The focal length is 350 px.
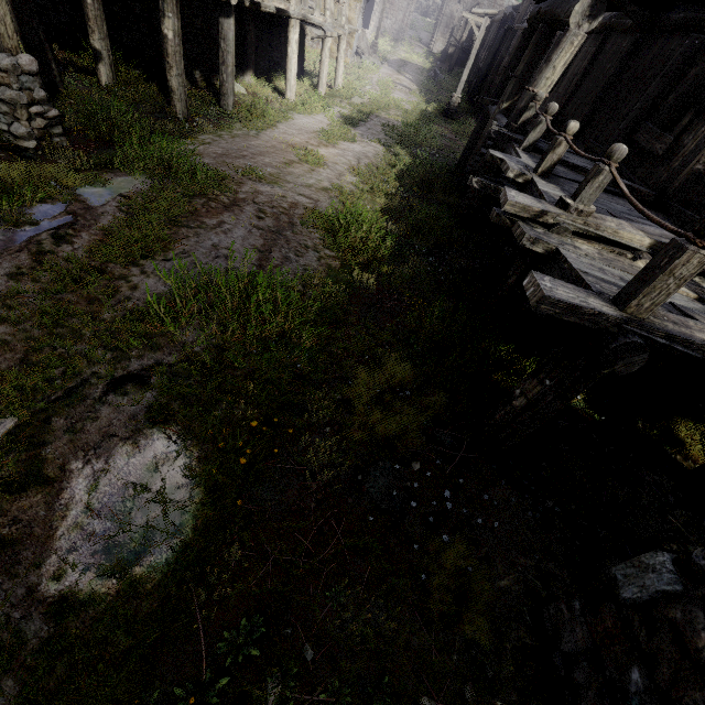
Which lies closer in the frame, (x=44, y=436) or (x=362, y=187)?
(x=44, y=436)

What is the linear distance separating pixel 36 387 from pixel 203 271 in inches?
75.8

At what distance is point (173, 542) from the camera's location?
7.89 ft

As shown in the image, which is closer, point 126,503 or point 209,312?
point 126,503

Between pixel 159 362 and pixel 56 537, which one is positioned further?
pixel 159 362

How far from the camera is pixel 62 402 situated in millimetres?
2803

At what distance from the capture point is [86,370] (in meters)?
3.06

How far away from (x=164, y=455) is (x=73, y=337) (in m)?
1.57

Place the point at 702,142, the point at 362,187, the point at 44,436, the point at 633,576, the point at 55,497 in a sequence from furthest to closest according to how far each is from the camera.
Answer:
1. the point at 362,187
2. the point at 702,142
3. the point at 44,436
4. the point at 55,497
5. the point at 633,576

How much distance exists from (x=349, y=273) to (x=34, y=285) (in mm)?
3814

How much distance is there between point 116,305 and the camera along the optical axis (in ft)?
12.2

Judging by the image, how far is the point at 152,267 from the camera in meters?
4.30

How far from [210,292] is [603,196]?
5939 millimetres

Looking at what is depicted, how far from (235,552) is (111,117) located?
27.7 feet

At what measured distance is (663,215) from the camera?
18.1 ft

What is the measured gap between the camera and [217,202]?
6.00 metres

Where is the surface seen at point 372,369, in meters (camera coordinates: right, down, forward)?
(0.23, 0.19, 3.98)

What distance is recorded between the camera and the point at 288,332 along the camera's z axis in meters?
4.07

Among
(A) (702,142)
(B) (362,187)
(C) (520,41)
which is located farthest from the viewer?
(C) (520,41)

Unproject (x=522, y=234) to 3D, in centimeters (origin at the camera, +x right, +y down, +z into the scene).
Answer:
(186, -129, 385)

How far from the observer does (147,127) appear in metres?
7.50

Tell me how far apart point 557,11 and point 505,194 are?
637 centimetres

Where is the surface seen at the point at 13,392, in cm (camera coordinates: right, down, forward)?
(-259, 31, 269)
